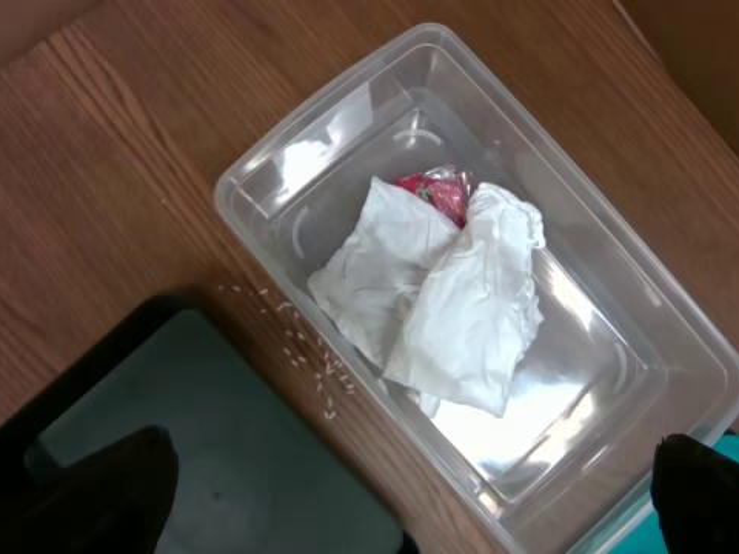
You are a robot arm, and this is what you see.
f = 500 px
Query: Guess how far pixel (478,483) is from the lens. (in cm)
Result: 38.2cm
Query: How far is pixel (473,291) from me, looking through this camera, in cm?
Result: 33.8cm
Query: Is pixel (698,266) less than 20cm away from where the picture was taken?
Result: no
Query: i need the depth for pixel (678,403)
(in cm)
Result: 37.7cm
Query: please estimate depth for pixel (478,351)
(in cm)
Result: 33.8cm
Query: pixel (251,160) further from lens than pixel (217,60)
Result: no
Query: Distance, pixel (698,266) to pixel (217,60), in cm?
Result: 43.9cm
